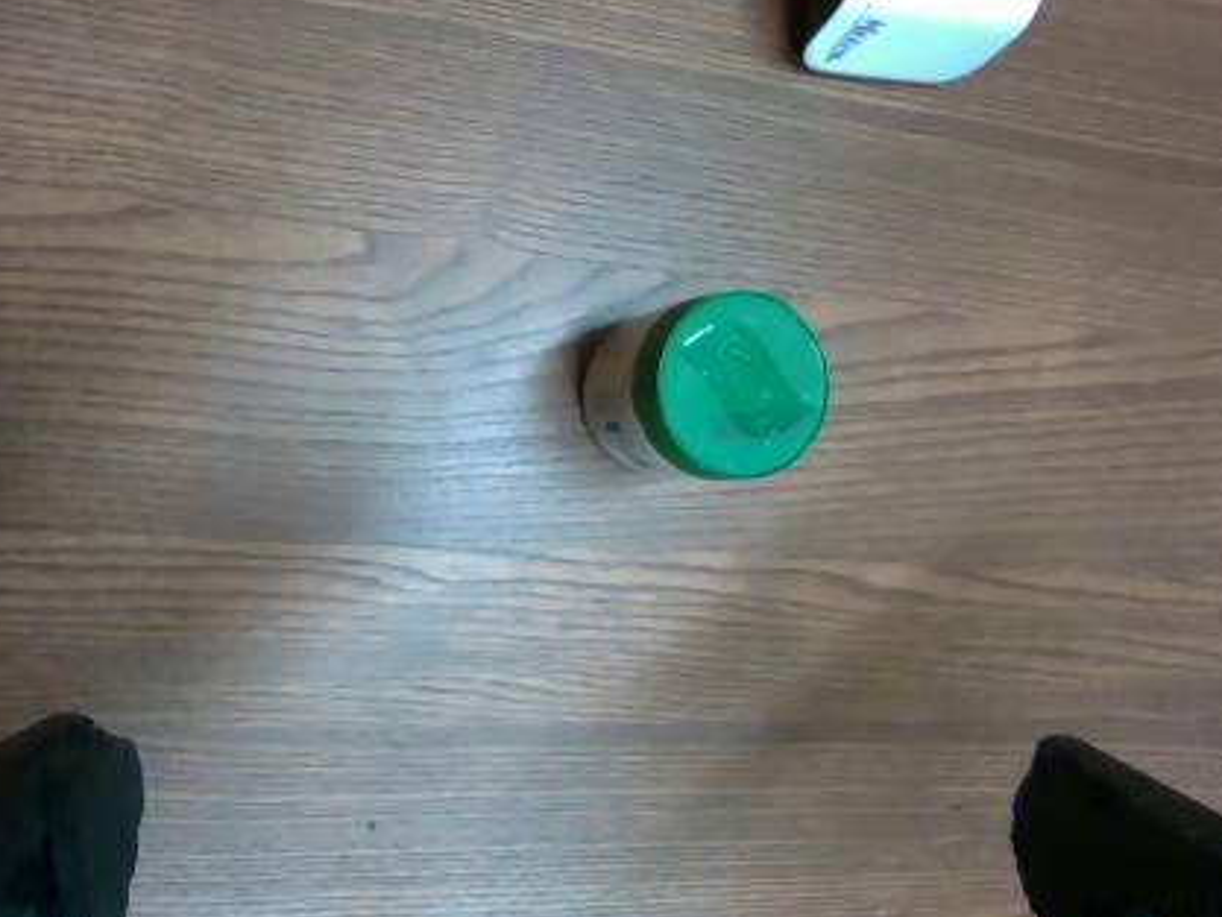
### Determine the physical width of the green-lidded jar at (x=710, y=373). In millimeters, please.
Probably around 61 mm.

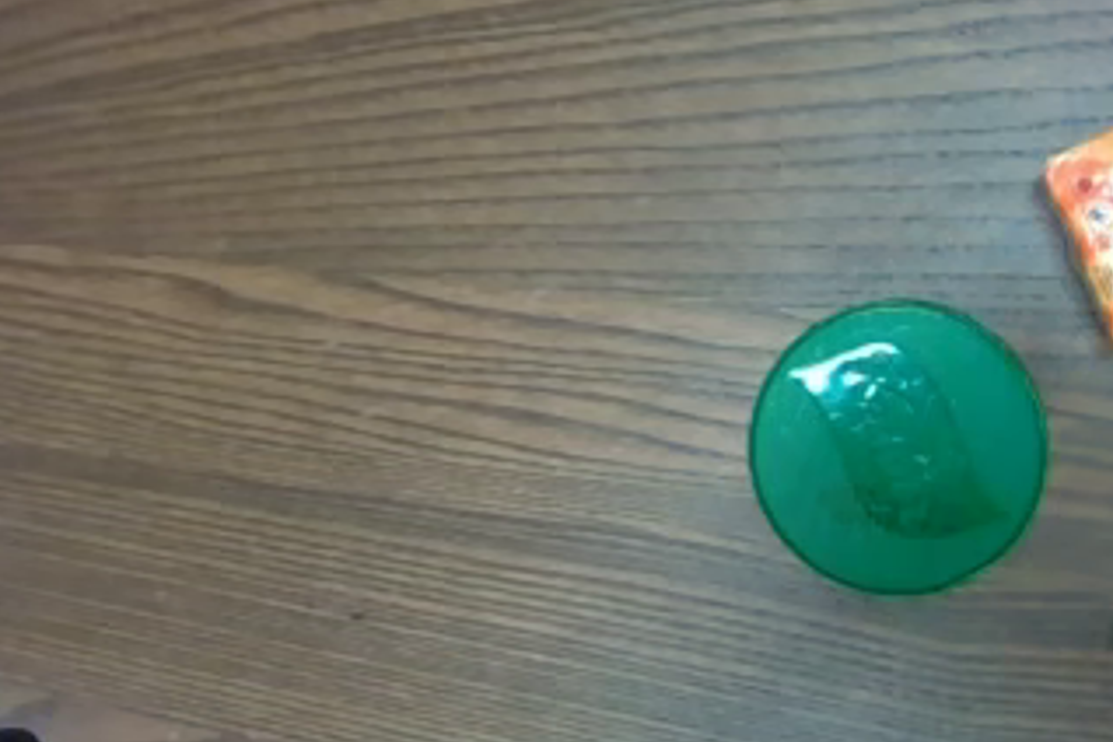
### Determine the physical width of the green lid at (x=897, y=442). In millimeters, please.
Probably around 63 mm.

